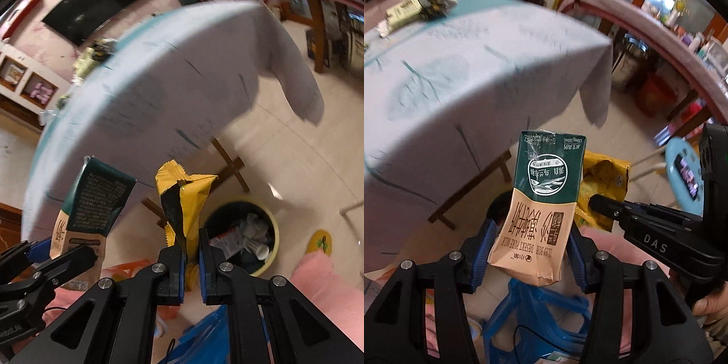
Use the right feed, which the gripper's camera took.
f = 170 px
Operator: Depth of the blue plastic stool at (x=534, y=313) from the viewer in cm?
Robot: 36.5
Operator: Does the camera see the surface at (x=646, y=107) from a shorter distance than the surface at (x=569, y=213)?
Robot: No
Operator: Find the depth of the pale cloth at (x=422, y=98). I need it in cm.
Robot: 11.5
